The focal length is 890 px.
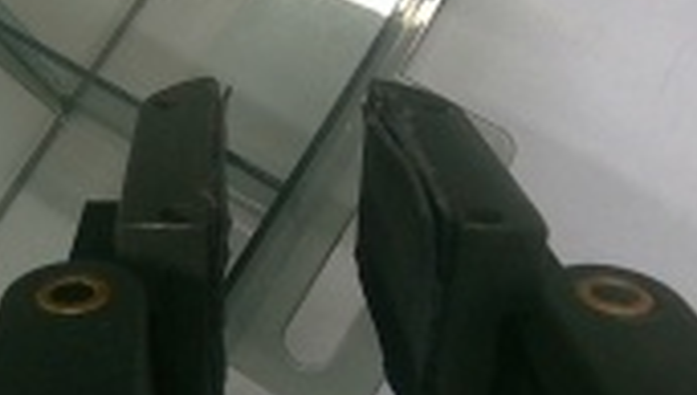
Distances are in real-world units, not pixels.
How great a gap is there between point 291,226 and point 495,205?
23 mm

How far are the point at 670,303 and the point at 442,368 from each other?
0.019m

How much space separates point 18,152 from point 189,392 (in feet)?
0.255

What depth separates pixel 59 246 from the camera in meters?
0.143

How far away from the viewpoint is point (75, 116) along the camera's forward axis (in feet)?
0.478

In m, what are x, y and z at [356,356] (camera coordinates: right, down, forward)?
(0.000, 0.018, 0.103)

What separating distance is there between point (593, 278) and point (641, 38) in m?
0.085

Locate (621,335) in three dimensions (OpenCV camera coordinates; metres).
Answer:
(0.020, 0.010, 0.069)

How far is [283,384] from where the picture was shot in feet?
0.328

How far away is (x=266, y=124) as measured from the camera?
5.80 inches

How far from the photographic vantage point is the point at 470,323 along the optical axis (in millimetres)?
77

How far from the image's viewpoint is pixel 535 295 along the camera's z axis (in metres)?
0.075

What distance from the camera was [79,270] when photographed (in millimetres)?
72

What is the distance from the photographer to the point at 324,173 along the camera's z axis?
0.093m

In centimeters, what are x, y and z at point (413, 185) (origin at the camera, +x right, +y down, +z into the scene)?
(0.5, -0.1, 8.0)

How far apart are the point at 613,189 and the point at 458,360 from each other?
76 millimetres

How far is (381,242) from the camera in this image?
9.0 centimetres
